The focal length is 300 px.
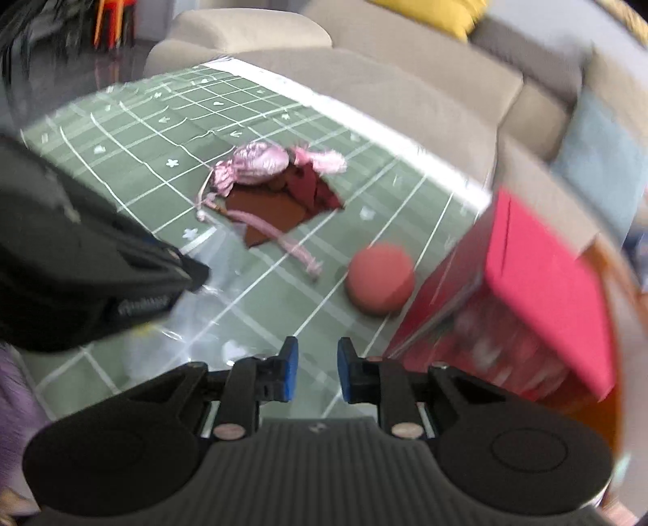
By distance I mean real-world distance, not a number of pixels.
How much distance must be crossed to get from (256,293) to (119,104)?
0.367 meters

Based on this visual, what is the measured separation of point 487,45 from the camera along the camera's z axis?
2.449 feet

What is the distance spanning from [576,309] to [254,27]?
0.989 metres

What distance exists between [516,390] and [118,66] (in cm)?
244.6

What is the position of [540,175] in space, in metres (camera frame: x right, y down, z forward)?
(0.581, -0.258, 0.619)

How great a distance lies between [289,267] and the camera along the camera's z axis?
231 millimetres

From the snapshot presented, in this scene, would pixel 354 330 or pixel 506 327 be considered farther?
pixel 354 330

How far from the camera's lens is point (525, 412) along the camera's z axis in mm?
54

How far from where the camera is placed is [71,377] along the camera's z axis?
0.424 feet

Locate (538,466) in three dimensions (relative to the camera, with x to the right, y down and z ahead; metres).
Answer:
(0.041, 0.036, 0.037)

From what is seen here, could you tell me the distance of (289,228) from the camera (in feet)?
0.820

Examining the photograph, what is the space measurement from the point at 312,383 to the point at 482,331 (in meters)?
0.105

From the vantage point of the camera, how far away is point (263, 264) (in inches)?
8.86

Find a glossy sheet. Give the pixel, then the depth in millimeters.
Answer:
(227, 307), 196 millimeters

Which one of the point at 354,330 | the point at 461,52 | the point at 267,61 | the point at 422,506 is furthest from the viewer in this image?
the point at 461,52

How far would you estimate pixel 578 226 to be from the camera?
0.524 metres

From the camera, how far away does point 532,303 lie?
11.3 centimetres

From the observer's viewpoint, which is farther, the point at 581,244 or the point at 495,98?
the point at 495,98
